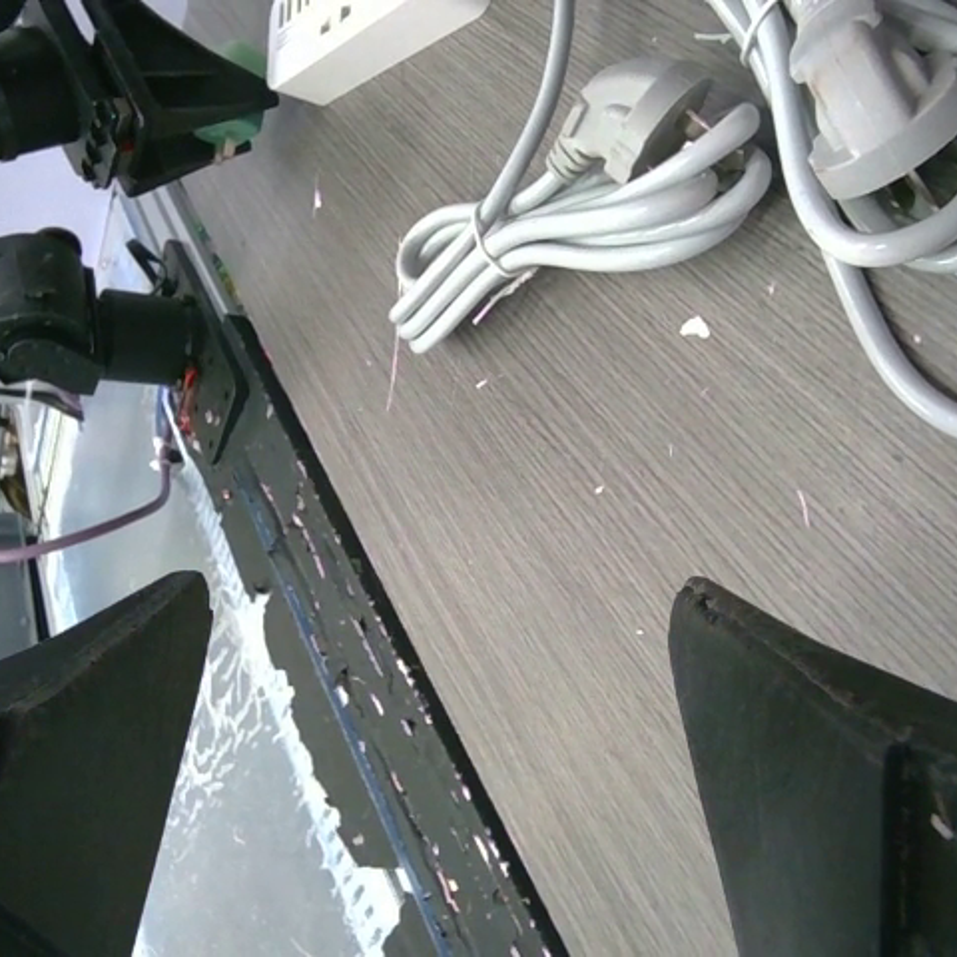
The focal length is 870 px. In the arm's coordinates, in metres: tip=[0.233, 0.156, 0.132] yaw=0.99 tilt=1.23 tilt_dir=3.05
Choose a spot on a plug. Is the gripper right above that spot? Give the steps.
Plug: at (892, 94)
Where the gripper would land: (820, 588)
Error right in the picture ≈ 0.048 m
Error up in the picture ≈ 0.096 m
Picture right, in the arm's axes = (cos(yaw), sin(yaw)) = (cos(0.99), sin(0.99)) = (0.549, 0.836)
Picture up, in the arm's axes = (-sin(yaw), cos(yaw)) = (-0.836, 0.549)
Move = error right × picture right + error up × picture up = 0.048 × (0.549, 0.836) + 0.096 × (-0.836, 0.549) = (-0.054, 0.093) m
Target = tip + move = (0.233, 0.156) + (-0.054, 0.093) = (0.179, 0.249) m
Length of the move = √((-0.054)² + 0.093²) = 0.108 m
Lined up (within 0.02 m)? 0.108 ≥ 0.02, so no
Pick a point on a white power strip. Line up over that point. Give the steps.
White power strip: at (339, 40)
Where the gripper would land: (820, 588)
Error right in the picture ≈ -0.198 m
Error up in the picture ≈ 0.246 m
Picture right, in the arm's axes = (cos(yaw), sin(yaw)) = (cos(0.99), sin(0.99)) = (0.549, 0.836)
Picture up, in the arm's axes = (-sin(yaw), cos(yaw)) = (-0.836, 0.549)
Move = error right × picture right + error up × picture up = -0.198 × (0.549, 0.836) + 0.246 × (-0.836, 0.549) = (-0.314, -0.030) m
Target = tip + move = (0.233, 0.156) + (-0.314, -0.030) = (-0.081, 0.126) m
Length of the move = √((-0.314)² + (-0.030)²) = 0.315 m
Lined up already (within 0.02 m)? 0.315 ≥ 0.02, so no
